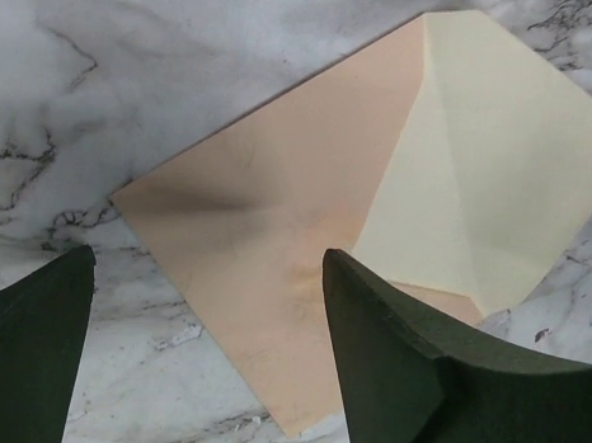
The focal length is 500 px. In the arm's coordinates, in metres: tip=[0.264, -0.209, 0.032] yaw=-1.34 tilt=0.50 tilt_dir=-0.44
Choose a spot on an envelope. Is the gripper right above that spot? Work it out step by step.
Envelope: pixel (442, 158)
Spot straight below the gripper: (190, 225)
Error right in the image: about 0.096 m
Error up in the image: about 0.012 m
Image right, in the arm's axes = (cos(yaw), sin(yaw)) = (cos(-1.34), sin(-1.34)) = (0.229, -0.973)
Image up, in the arm's axes = (-sin(yaw), cos(yaw)) = (0.973, 0.229)
Move = error right * image right + error up * image up = 0.096 * (0.229, -0.973) + 0.012 * (0.973, 0.229) = (0.034, -0.091) m
New position = tip + move = (0.264, -0.209) + (0.034, -0.091) = (0.298, -0.300) m
Distance to move = sqrt(0.034^2 + (-0.091)^2) = 0.097 m
Lined up (within 0.02 m)? 0.097 >= 0.02, so no
